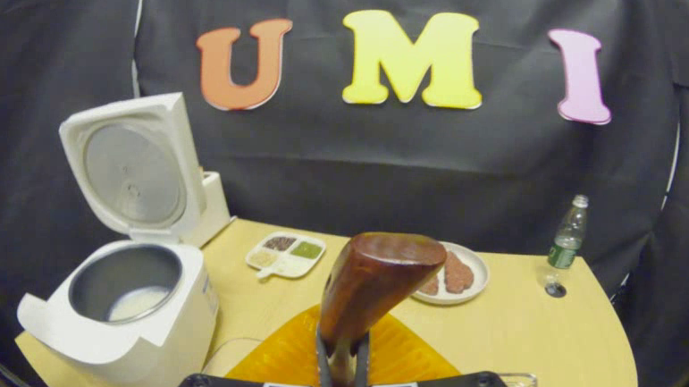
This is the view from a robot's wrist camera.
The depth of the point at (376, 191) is 77.0 centimeters.
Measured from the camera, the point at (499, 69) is 60.9 centimeters away.
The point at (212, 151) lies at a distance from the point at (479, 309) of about 85.6 centimeters.
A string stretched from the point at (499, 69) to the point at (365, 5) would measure 41.4 centimeters.
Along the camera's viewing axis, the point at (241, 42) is 70.5 centimeters out.
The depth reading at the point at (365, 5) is 63.8 centimeters.
